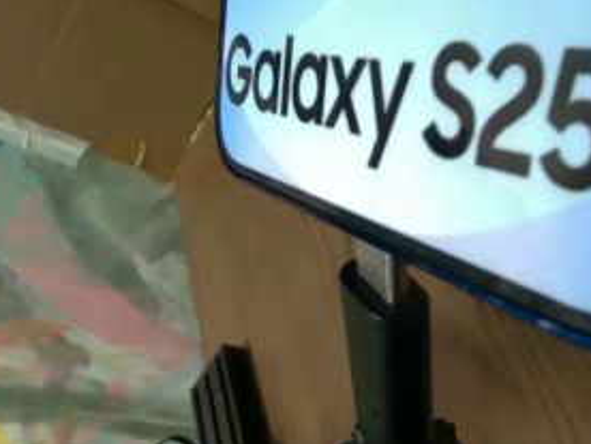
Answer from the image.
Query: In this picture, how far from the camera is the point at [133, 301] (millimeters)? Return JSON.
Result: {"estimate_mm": 989}
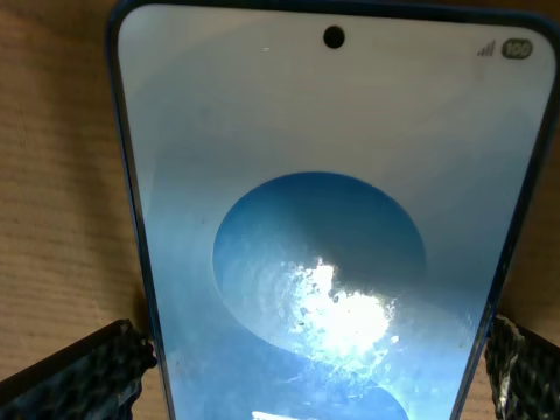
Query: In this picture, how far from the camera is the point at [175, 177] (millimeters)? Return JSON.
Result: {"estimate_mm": 76}
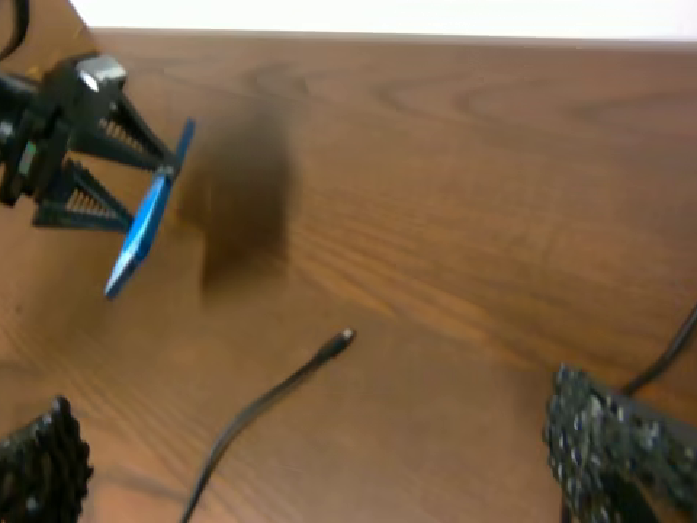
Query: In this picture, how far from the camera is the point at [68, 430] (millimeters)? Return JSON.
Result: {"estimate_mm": 82}
